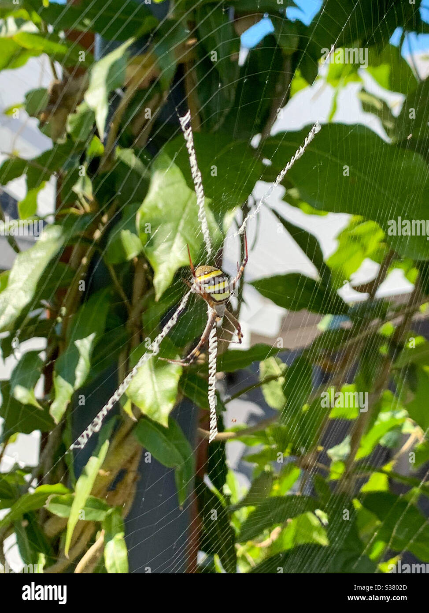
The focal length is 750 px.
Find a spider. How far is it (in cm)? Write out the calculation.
Position in the image: (214, 298)
Endpoints: (188, 365), (245, 232)
Apparent size = sqrt((245 - 188)**2 + (365 - 232)**2) = 145 px
Actual size ~ 4.0 cm
Distance from the camera = focal length * actual size / apparent size = 750 * 4.0 / 145 = 20.7 cm
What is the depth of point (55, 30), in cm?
20.9
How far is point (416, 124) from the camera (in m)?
0.230
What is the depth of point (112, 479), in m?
0.217
